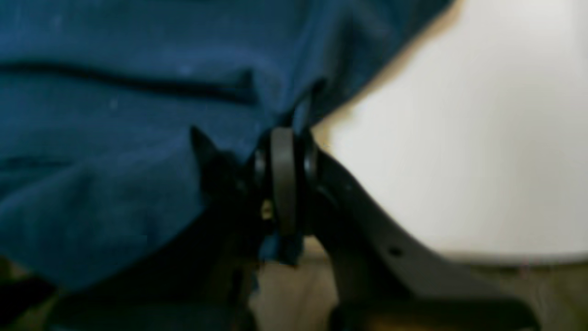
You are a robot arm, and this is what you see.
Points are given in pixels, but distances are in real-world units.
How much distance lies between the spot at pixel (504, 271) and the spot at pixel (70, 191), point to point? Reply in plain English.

The distance from the spot at pixel (504, 271) to the spot at pixel (70, 191) is 0.215 m.

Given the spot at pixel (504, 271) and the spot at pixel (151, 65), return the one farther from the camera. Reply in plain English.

Of the spot at pixel (504, 271) and the spot at pixel (151, 65), the one with the larger depth is the spot at pixel (504, 271).

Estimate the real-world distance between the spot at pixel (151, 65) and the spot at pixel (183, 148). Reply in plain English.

The direct distance between the spot at pixel (151, 65) and the spot at pixel (183, 148) works out to 0.037 m.

